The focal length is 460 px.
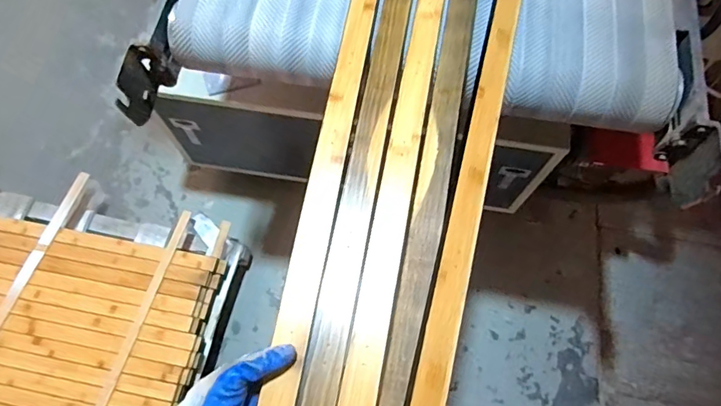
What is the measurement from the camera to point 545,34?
0.698 meters

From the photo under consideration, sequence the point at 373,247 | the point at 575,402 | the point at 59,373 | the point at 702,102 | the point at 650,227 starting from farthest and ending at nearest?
the point at 650,227, the point at 575,402, the point at 59,373, the point at 702,102, the point at 373,247

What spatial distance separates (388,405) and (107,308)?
1.041 meters

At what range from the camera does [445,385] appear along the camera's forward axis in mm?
469

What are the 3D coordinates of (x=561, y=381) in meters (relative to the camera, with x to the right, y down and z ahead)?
(0.598, 0.531, 1.367)

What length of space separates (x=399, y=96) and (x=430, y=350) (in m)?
0.334

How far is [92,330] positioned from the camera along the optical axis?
3.998ft

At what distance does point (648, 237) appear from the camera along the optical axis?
151.6 cm

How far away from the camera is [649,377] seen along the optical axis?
4.542 feet

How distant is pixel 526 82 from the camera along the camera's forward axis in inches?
27.04

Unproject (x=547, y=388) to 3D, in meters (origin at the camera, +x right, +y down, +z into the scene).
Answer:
(0.554, 0.549, 1.366)

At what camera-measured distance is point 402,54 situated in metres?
0.655

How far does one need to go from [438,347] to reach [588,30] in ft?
1.792

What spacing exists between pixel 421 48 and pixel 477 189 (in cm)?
23.7

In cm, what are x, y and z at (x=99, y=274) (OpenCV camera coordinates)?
(-72.7, 20.0, 127.6)

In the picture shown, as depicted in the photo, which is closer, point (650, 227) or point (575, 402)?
point (575, 402)

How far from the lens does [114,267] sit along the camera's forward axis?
1.278m

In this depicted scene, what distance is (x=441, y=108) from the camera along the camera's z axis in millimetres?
613

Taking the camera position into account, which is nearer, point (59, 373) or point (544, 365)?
point (59, 373)

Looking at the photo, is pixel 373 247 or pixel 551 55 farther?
pixel 551 55

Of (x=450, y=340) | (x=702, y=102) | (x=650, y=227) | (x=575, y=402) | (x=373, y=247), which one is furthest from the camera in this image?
(x=650, y=227)

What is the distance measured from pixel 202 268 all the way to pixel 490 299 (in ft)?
2.900

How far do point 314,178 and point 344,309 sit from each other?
0.167 metres
